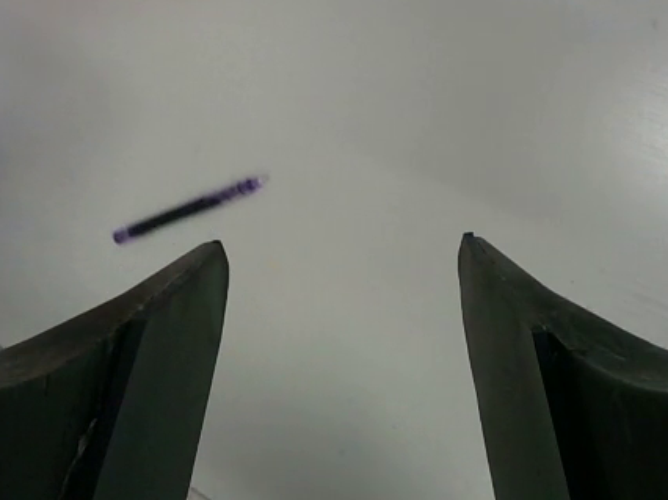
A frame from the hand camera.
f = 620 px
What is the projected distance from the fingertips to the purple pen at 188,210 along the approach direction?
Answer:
The forward distance from the fingertips along the tool axis to the purple pen at 188,210 is 162 mm.
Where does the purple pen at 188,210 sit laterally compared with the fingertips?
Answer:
Laterally, the purple pen at 188,210 lies away from the gripper tips by 109 mm to the left.
